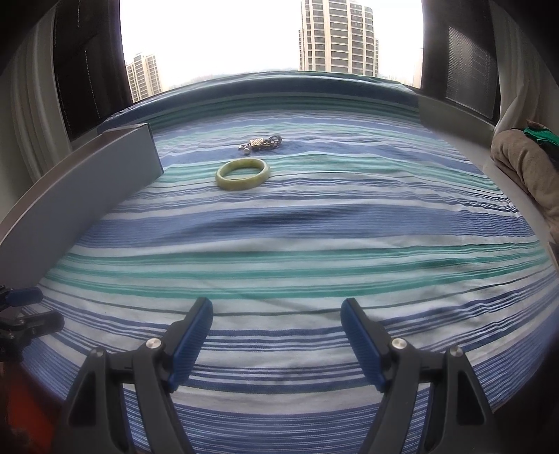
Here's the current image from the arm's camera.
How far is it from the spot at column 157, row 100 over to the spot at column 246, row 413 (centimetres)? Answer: Somewhere around 83 centimetres.
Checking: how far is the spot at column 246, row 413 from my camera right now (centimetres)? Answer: 10 centimetres.
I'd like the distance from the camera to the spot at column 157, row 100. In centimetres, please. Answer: Somewhere near 54 centimetres.
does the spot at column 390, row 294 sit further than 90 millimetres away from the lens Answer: yes
